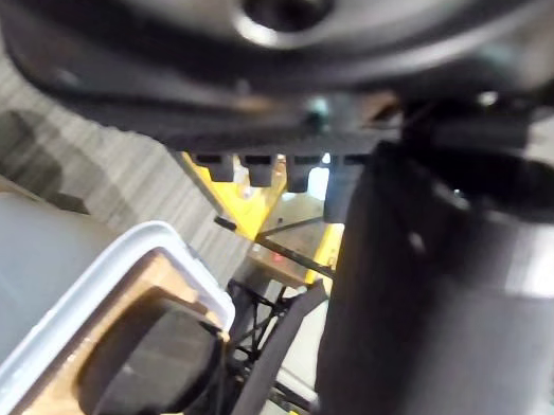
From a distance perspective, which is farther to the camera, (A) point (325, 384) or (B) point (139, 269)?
(B) point (139, 269)

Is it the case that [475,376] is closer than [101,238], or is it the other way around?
[475,376]

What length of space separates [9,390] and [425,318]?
1.319 ft

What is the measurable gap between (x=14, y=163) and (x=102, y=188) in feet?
0.809

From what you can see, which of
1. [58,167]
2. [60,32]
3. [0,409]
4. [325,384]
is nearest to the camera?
[60,32]

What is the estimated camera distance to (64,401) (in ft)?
1.100

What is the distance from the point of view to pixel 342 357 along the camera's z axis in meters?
0.061

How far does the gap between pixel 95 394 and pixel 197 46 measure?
42.0cm

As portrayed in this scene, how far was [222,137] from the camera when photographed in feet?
0.219

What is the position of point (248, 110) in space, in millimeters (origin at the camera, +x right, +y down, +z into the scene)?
(-5, -17, 54)

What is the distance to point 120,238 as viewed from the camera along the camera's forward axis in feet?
1.132

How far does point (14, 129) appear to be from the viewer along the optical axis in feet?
2.272

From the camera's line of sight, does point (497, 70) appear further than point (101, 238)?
No

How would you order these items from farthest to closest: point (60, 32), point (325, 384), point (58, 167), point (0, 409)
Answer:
point (58, 167)
point (0, 409)
point (325, 384)
point (60, 32)

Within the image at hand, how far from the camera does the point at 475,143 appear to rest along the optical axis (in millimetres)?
49

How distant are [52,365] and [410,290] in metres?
0.399

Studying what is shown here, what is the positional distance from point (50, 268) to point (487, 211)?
42.8 cm

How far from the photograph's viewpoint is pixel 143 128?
0.062m

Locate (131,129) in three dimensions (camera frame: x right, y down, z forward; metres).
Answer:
(-0.029, -0.016, 0.064)

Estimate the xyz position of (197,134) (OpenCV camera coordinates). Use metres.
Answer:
(-0.016, -0.015, 0.064)

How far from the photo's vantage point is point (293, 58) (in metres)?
0.047

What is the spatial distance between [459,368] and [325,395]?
31 millimetres

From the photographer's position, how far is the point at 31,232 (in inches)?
15.66
